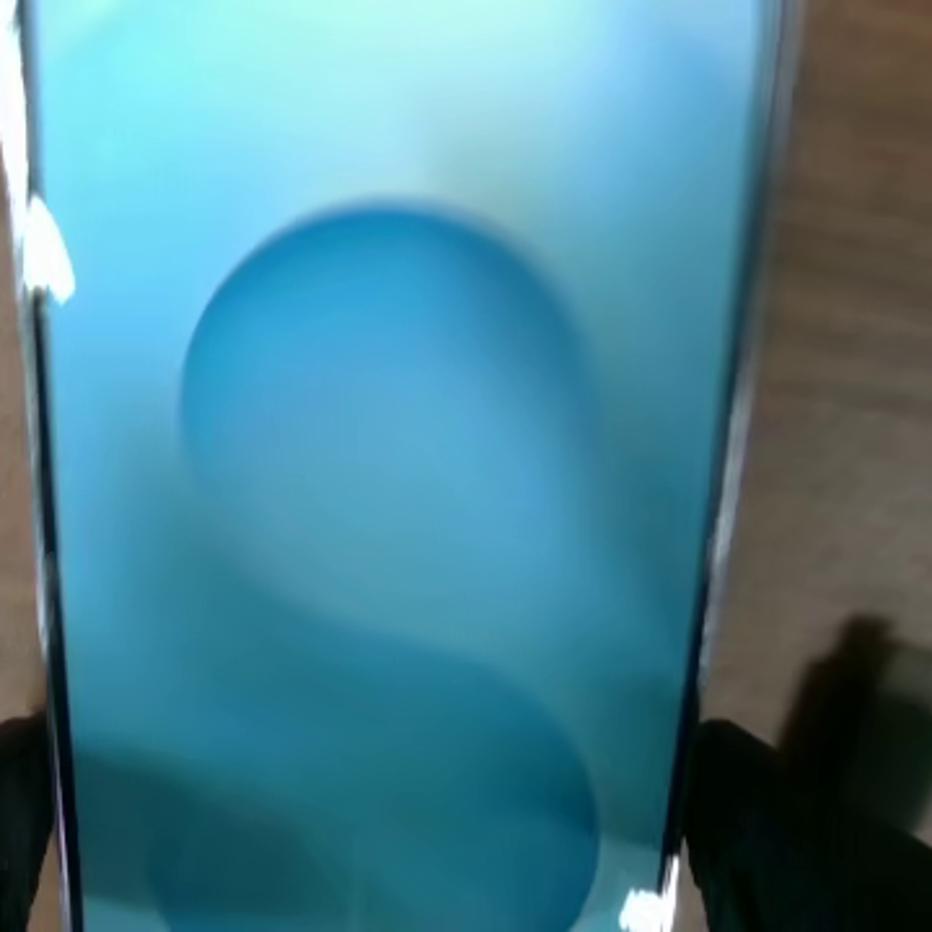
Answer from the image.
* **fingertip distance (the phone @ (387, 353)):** 48 mm
